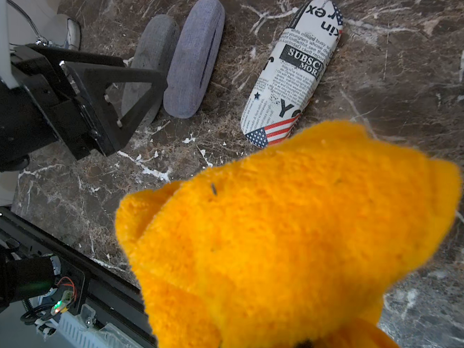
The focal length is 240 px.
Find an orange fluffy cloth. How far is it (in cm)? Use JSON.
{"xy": [270, 249], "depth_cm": 6.2}
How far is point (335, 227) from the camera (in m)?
0.064
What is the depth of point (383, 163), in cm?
6.8
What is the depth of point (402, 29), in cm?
24.4
